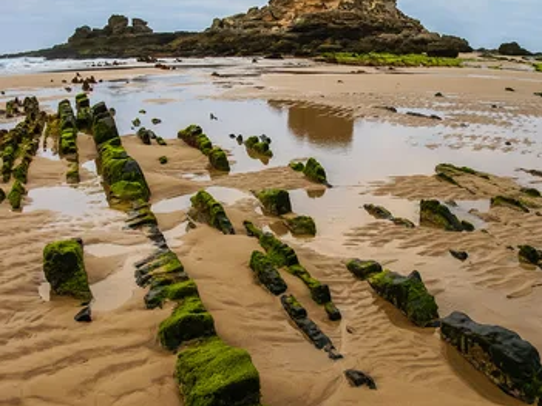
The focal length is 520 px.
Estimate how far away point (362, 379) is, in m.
4.730
